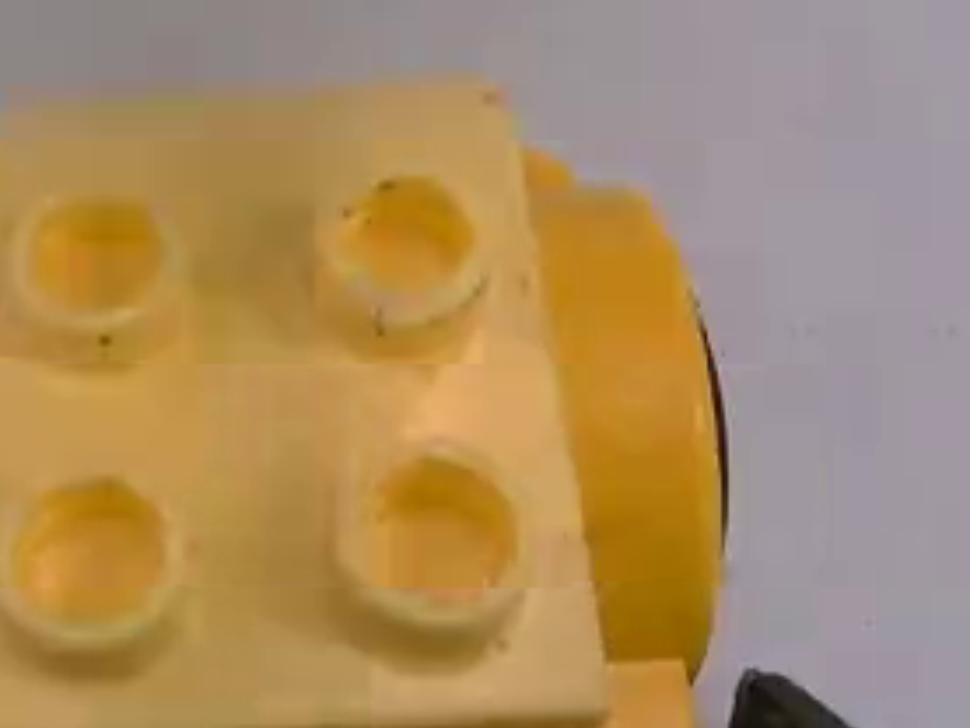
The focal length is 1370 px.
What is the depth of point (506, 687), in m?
0.07
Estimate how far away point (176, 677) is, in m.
0.07
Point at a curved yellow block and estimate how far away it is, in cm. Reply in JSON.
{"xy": [628, 337], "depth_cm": 8.5}
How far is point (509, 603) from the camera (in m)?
0.07
